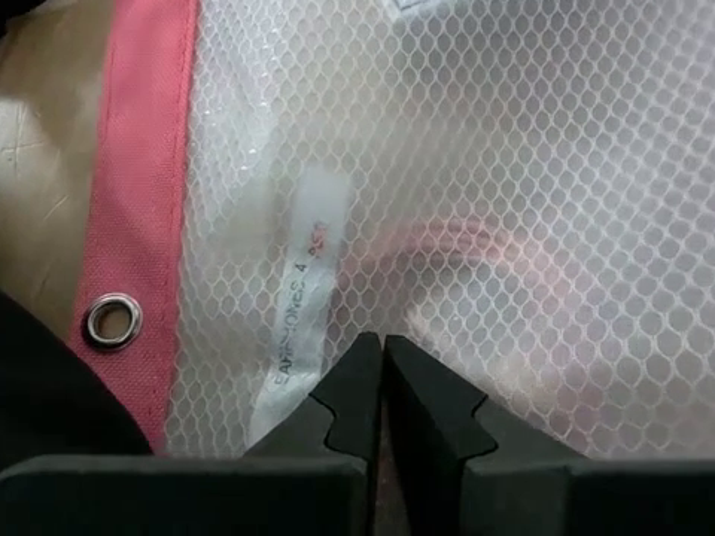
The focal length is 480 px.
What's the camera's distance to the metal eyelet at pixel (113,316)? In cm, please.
11.3
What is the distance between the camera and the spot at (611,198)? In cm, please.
10.7
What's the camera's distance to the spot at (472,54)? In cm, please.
11.8
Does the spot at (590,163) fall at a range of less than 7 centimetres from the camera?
no
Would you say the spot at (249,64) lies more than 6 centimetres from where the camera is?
yes
